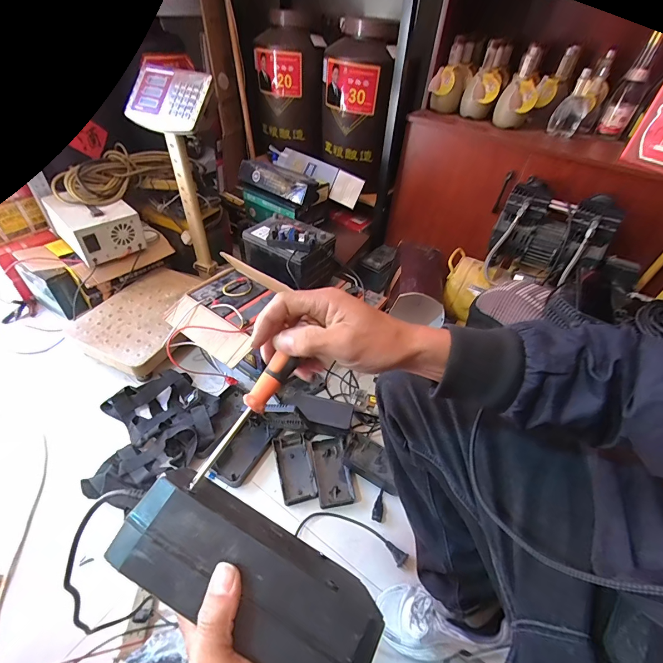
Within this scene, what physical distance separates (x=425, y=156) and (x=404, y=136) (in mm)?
91

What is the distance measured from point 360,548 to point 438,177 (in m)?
1.108

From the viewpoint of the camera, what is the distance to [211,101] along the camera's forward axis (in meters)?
0.925

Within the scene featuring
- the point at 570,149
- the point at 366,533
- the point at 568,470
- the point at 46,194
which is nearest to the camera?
the point at 568,470

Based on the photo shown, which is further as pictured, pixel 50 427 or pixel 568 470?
pixel 50 427

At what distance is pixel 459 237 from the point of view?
4.578 ft

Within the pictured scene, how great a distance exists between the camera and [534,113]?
1.010 m

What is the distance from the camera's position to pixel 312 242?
3.209 feet

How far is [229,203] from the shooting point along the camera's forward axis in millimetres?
1456

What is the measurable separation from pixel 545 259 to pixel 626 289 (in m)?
0.205

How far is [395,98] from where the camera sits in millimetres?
1032

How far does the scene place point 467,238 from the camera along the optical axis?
139.0cm

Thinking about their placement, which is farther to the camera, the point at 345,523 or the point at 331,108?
the point at 331,108

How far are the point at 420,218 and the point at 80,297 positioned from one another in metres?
1.227

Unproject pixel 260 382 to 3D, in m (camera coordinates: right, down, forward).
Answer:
(-0.062, 0.045, 0.309)

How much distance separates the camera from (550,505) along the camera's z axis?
0.393 m

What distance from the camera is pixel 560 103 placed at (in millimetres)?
919

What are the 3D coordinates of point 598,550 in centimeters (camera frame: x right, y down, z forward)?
(23.8, 19.5, 31.5)

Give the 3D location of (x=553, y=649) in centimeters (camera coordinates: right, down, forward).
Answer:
(19.3, 27.7, 30.8)

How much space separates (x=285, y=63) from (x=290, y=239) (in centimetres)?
65.3

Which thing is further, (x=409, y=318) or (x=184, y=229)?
(x=409, y=318)

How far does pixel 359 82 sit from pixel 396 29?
0.152 metres

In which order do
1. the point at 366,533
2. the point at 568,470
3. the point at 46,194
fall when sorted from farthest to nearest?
the point at 46,194 > the point at 366,533 > the point at 568,470
